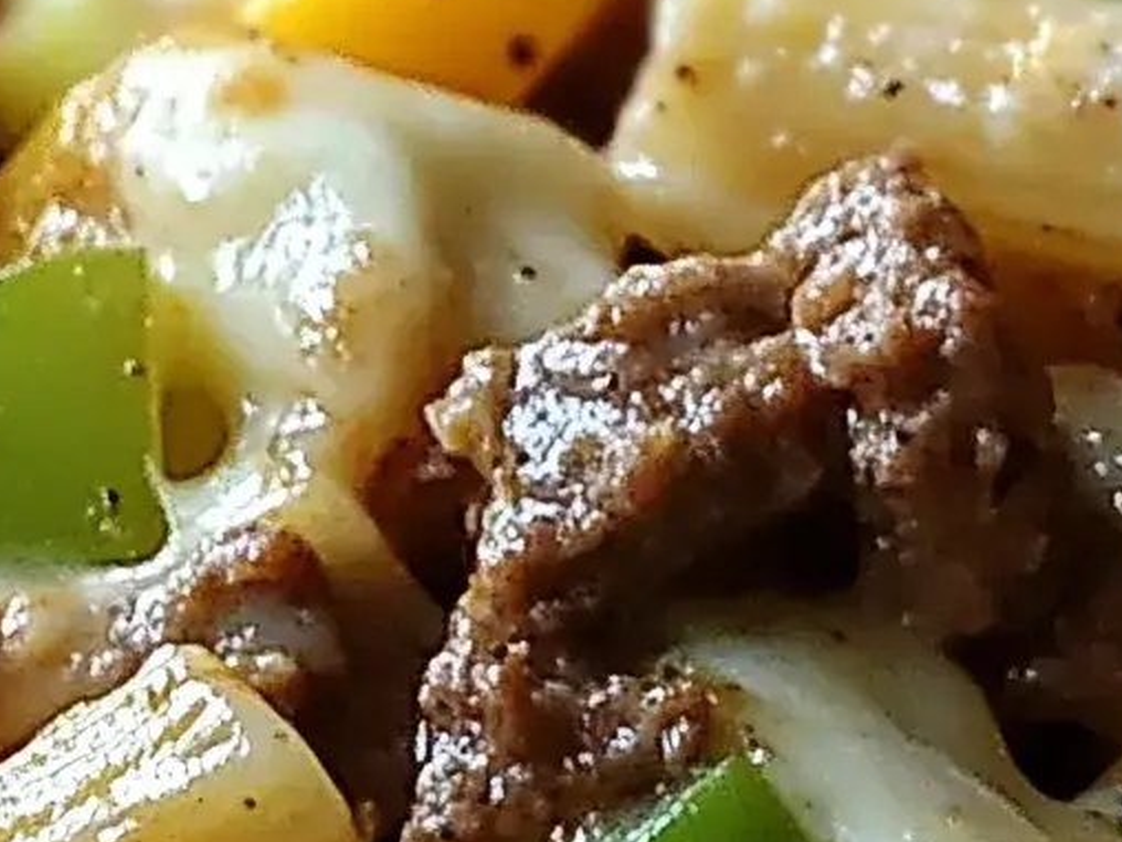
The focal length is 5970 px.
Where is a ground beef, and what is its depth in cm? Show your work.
Pixel: (714, 476)
Edge pixels: (409, 834), (986, 272)
Span in pixels = √((986 − 409)² + (834 − 272)²) = 805 px
True span ≈ 3.5 cm
Depth = focal length × true span ÷ span in pixels = 5970 × 3.5 ÷ 805 = 26.0 cm
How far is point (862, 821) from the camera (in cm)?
25.3
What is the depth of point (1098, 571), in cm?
26.6
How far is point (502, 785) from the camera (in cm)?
25.7
